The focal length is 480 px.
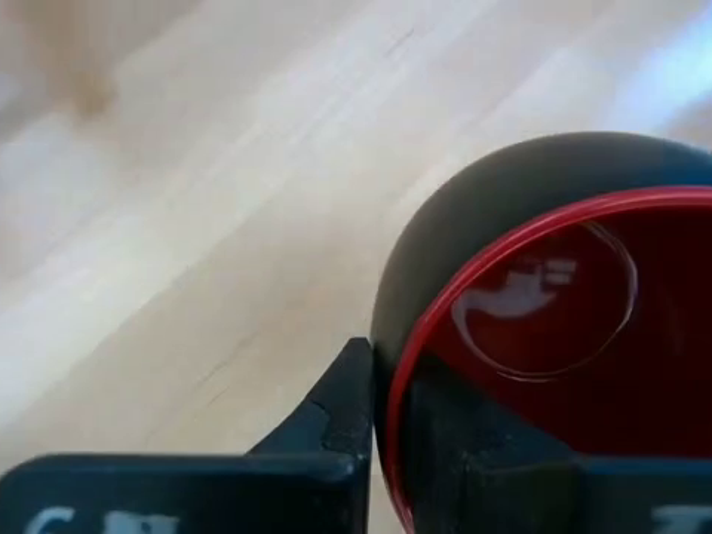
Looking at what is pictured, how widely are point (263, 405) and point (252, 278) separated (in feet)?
0.228

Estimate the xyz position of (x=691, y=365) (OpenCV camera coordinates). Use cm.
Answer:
(9.0, 2.6, 13.1)

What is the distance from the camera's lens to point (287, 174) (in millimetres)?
267

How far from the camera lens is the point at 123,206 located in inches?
9.21

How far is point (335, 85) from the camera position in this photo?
0.918 feet

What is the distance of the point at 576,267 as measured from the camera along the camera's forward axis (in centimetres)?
13.9

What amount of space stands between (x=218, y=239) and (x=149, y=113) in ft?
0.238

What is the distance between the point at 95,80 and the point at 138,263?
92 millimetres

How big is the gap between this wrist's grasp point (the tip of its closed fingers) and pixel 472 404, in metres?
0.038

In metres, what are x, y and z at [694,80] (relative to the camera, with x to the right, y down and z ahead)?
(0.275, -0.151, 0.400)

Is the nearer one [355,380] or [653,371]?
[355,380]

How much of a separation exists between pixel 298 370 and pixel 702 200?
220mm

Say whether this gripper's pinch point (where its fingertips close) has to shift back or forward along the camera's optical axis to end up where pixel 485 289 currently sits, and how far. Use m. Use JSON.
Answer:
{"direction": "forward", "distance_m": 0.031}

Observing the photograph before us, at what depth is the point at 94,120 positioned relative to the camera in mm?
230

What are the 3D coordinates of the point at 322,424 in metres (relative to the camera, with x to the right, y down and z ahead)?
(-0.005, 0.022, 0.065)

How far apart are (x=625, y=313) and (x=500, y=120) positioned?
0.212 m

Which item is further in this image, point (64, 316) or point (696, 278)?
point (64, 316)

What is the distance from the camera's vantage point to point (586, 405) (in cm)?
14.2

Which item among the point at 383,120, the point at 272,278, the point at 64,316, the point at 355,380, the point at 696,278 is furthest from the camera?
the point at 383,120

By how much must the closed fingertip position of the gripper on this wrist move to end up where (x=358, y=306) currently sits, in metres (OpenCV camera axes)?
(-0.004, 0.003, 0.172)

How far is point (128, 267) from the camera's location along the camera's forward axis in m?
0.234

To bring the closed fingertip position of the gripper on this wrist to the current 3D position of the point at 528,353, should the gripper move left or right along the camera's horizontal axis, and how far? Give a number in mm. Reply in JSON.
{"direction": "right", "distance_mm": 47}

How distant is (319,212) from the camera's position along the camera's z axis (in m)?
0.274

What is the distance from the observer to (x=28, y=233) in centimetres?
21.7

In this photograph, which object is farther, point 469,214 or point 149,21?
point 149,21

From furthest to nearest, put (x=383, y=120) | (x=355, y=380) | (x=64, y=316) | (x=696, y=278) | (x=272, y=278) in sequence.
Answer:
(x=383, y=120) > (x=272, y=278) > (x=64, y=316) > (x=696, y=278) > (x=355, y=380)
